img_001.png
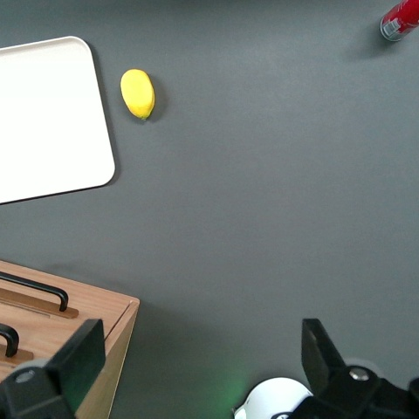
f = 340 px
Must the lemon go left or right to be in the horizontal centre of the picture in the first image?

right

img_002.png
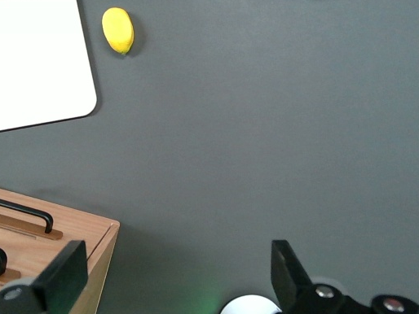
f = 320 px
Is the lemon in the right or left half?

left

